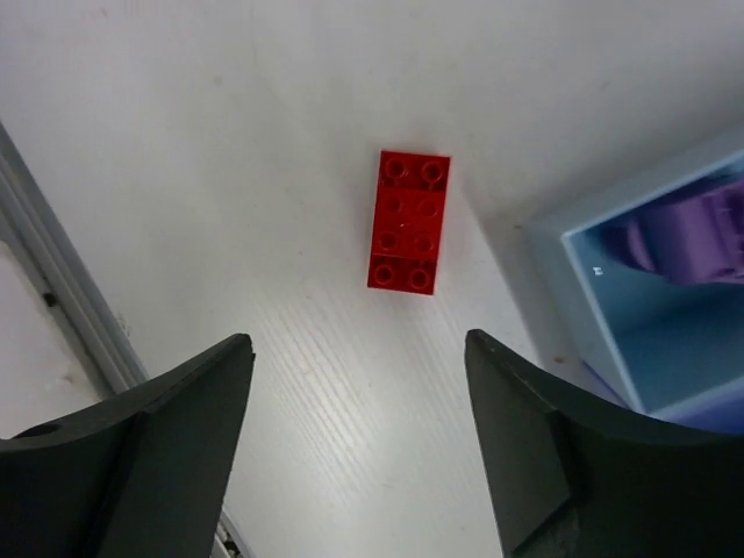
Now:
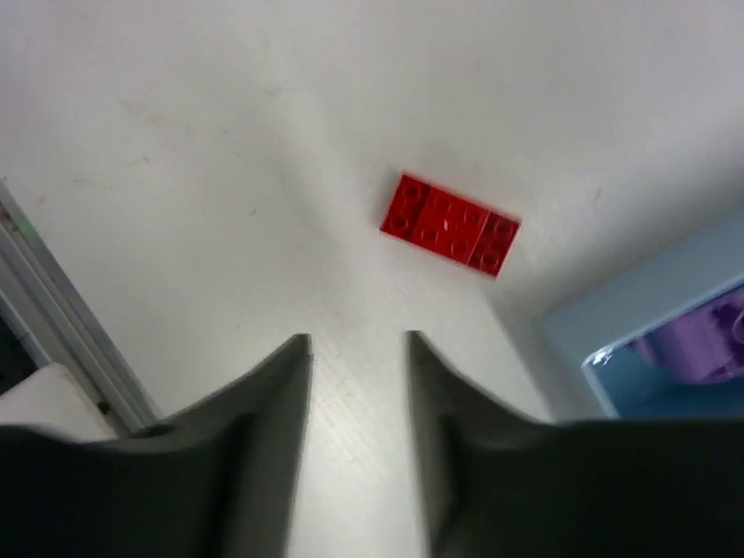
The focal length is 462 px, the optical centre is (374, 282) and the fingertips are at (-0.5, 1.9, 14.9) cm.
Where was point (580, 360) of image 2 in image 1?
[561, 231]
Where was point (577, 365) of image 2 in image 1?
[556, 236]
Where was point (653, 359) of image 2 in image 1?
[647, 261]
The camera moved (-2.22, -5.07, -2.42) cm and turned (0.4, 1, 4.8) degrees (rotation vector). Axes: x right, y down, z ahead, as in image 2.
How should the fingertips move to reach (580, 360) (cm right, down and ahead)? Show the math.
In image 1: (561, 231)
Lens distortion: small
Corrected for the turn = (561, 231) rotated by (-0.4, -1, -4.8) degrees = (547, 220)
Parallax in y = 220 − 360 = -140 px
Pixels from centre = 220 − 282 = -62 px
Depth = (focal length × move down − pixels from centre × move ahead) / parallax = (462 × (-5.07) − (-62) × (-2.42)) / (-140) = (-2342.34 − 150.04) / (-140) = -2492.38 / (-140) = 17.8 cm
Right of the camera = (x − centre x) × depth / focal length = (580 − 374) × 17.8 / 462 = 7.9 cm
Down from the camera = (y − centre y) × depth / focal length = (360 − 282) × 17.8 / 462 = 3.0 cm
Offset = (right, down, depth) − fingertips = (7.9, 3.0, 17.8) − (-0.5, 1.9, 14.9) = (8.4, 1.1, 2.9) cm
Is that point where the fingertips would close? no
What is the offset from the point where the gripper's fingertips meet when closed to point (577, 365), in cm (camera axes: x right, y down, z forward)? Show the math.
In image 1: (556, 236)
Lens distortion: small
Corrected for the turn = (556, 236) rotated by (-0.4, -1, -4.8) degrees = (542, 225)
Parallax in y = 225 − 365 = -140 px
Pixels from centre = 225 − 282 = -57 px
Depth = (focal length × move down − pixels from centre × move ahead) / parallax = (462 × (-5.07) − (-57) × (-2.42)) / (-140) = (-2342.34 − 137.94) / (-140) = -2480.28 / (-140) = 17.7 cm
Right of the camera = (x − centre x) × depth / focal length = (577 − 374) × 17.7 / 462 = 7.8 cm
Down from the camera = (y − centre y) × depth / focal length = (365 − 282) × 17.7 / 462 = 3.2 cm
Offset = (right, down, depth) − fingertips = (7.8, 3.2, 17.7) − (-0.5, 1.9, 14.9) = (8.3, 1.3, 2.8) cm
Is that point where the fingertips would close? no
